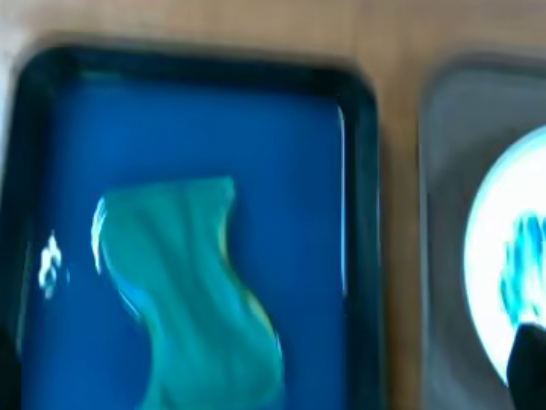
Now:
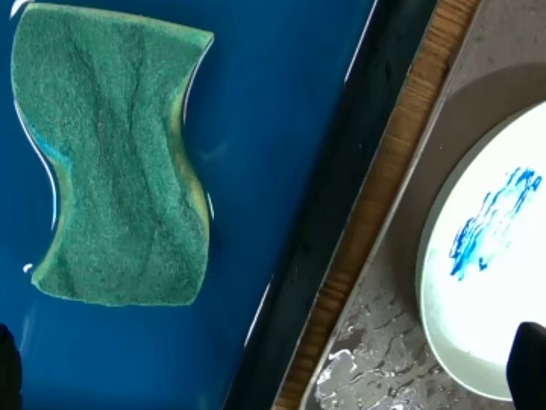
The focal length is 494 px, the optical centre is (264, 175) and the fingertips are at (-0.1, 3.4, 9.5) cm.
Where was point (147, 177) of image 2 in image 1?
[212, 296]
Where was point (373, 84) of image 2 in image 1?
[359, 180]
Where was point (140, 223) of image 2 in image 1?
[216, 336]
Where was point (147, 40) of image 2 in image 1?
[188, 190]
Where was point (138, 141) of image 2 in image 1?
[199, 270]
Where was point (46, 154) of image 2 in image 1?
[135, 302]
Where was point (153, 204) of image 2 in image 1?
[222, 317]
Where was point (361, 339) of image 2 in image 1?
out of view
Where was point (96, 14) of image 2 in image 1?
[149, 185]
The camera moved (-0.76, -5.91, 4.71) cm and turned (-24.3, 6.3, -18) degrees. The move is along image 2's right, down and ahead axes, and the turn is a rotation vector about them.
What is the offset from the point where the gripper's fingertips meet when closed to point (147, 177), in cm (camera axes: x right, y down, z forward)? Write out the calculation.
Same point in image 1: (212, 296)
Lens distortion: small
With the camera's turn undone = (212, 296) rotated by (24.3, -6.3, 18) degrees = (154, 55)
Shift in y = 55 − 177 = -122 px
Pixels from centre = 55 − 175 = -120 px
Depth = (focal length × move down − pixels from centre × move ahead) ÷ shift = (494 × (-5.91) − (-120) × 4.71) ÷ (-122) = (-2919.54 − (-565.2)) ÷ (-122) = -2354.34 ÷ (-122) = 19.3 cm
Right of the camera = (x − centre x) × depth ÷ focal length = (147 − 264) × 19.3 ÷ 494 = -4.6 cm
Down from the camera = (y − centre y) × depth ÷ focal length = (177 − 175) × 19.3 ÷ 494 = 0.1 cm
From the fingertips = (right, down, depth) − fingertips = (-4.6, 0.1, 19.3) − (-0.1, 3.4, 9.5) = (-4.5, -3.3, 9.8) cm
Between the fingers? no
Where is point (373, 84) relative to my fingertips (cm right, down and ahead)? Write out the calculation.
Same point in image 1: (359, 180)
Lens distortion: small
With the camera's turn undone = (359, 180) rotated by (24.3, -6.3, 18) degrees = (337, -13)
Shift in y = -13 − 84 = -97 px
Pixels from centre = -13 − 175 = -188 px
Depth = (focal length × move down − pixels from centre × move ahead) ÷ shift = (494 × (-5.91) − (-188) × 4.71) ÷ (-97) = (-2919.54 − (-885.48)) ÷ (-97) = -2034.06 ÷ (-97) = 21.0 cm
Right of the camera = (x − centre x) × depth ÷ focal length = (373 − 264) × 21.0 ÷ 494 = 4.6 cm
Down from the camera = (y − centre y) × depth ÷ focal length = (84 − 175) × 21.0 ÷ 494 = -3.9 cm
From the fingertips = (right, down, depth) − fingertips = (4.6, -3.9, 21.0) − (-0.1, 3.4, 9.5) = (4.7, -7.3, 11.5) cm
Between the fingers? no
